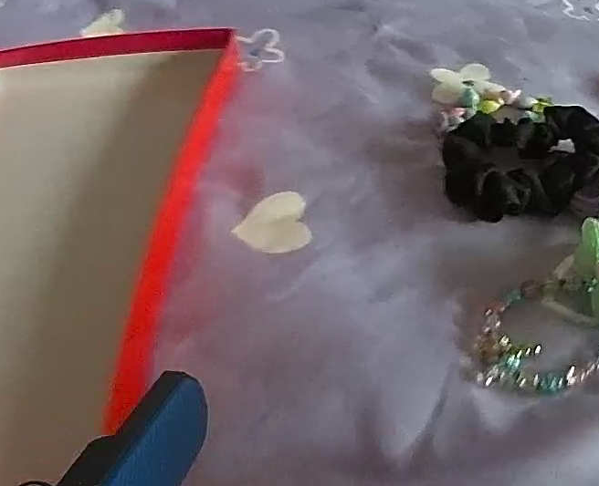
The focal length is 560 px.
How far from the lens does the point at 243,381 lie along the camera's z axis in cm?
20.9

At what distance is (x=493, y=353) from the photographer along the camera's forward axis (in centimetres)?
19.9

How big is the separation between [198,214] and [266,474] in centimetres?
13.2

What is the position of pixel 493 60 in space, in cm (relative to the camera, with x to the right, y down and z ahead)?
(11.6, -11.3, 31.9)

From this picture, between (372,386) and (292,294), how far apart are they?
0.176ft

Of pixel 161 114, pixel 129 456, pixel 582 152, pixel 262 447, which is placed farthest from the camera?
pixel 161 114

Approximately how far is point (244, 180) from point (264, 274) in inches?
2.43

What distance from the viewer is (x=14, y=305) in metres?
0.250

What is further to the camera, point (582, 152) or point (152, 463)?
point (582, 152)

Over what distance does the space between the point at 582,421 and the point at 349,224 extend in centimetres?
13.3

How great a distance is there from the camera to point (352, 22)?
359 millimetres

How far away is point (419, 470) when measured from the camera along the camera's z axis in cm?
17.4

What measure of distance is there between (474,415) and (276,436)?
0.230 feet

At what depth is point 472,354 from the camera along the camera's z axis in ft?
0.659

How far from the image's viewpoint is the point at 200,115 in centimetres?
28.1

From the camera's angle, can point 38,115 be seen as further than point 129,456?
Yes

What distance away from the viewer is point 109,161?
0.999ft

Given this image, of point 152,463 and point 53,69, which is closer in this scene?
point 152,463

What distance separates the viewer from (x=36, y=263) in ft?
0.872

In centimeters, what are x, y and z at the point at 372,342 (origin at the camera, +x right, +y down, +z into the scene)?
(2.7, 3.8, 21.2)

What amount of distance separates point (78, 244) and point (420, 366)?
176mm

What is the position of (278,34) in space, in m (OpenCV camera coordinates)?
(-0.018, -0.140, 0.366)

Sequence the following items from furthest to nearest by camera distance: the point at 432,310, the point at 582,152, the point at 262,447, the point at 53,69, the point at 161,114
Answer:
the point at 53,69 > the point at 161,114 > the point at 582,152 > the point at 432,310 > the point at 262,447
